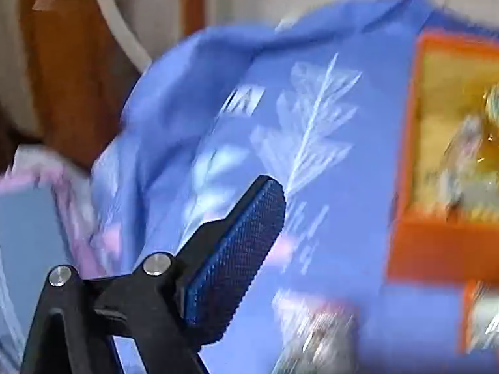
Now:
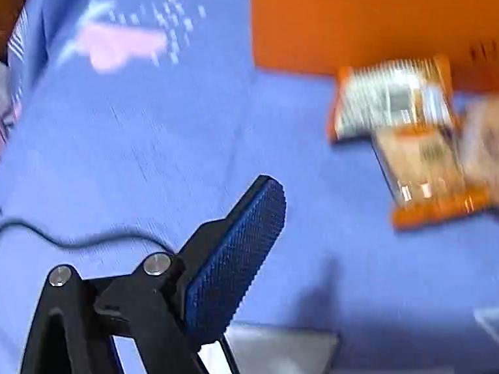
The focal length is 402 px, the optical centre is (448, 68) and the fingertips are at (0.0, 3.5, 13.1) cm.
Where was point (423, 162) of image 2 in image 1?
out of view
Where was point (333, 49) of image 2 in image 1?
[461, 275]
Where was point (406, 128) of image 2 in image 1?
out of view
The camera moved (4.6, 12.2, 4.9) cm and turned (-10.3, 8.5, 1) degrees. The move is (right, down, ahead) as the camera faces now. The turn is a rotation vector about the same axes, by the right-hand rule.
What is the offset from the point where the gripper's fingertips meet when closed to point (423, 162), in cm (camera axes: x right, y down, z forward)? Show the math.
In image 1: out of view, so can't triangulate
Depth by eye ≈ 21.7 cm
Right of the camera = (x - centre x) × depth / focal length = (423 - 448) × 21.7 / 402 = -1.3 cm
Down from the camera = (y - centre y) × depth / focal length = (162 - 68) × 21.7 / 402 = 5.1 cm
Offset = (right, down, depth) - fingertips = (-1.3, 5.1, 21.7) - (0.0, 3.5, 13.1) = (-1.3, 1.6, 8.6) cm
Between the fingers? no
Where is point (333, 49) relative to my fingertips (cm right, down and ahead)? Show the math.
In image 1: (461, 275)
Lens distortion: too large to triangulate
Depth by eye ≈ 26.2 cm
Right of the camera ≈ -7.7 cm
Down from the camera ≈ -1.2 cm
Offset = (right, down, depth) - fingertips = (-7.7, -1.2, 26.2) - (0.0, 3.5, 13.1) = (-7.7, -4.7, 13.1) cm
Between the fingers? no
